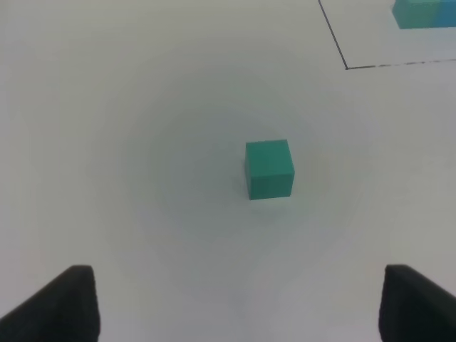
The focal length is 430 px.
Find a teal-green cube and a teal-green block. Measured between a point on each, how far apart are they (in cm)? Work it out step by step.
Teal-green cube: pixel (269, 169), depth ≈ 39.5 cm
Teal-green block: pixel (412, 13), depth ≈ 56.9 cm
Offset in the image plane ≈ 28.5 cm
Depth offset = 56.9 - 39.5 = 17.4 cm
Total distance = sqrt(offset in the image plane^2 + depth offset^2) = sqrt(28.5^2 + 17.4^2) = 33.4 cm
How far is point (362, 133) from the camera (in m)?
0.47
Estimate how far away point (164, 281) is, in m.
0.38
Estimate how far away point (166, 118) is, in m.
0.49
